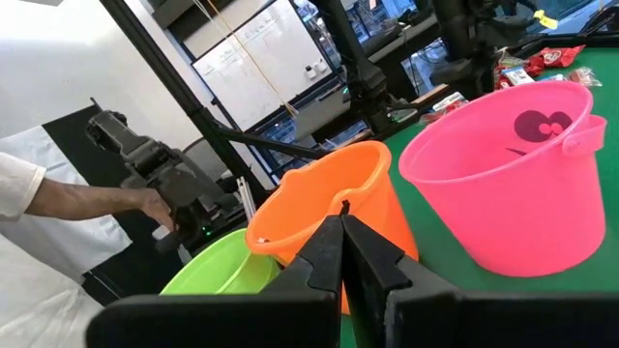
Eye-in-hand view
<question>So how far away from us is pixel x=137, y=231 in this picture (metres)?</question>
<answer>2.47</answer>
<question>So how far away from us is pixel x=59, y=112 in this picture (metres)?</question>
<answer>2.35</answer>
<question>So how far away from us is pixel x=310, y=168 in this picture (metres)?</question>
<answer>0.39</answer>
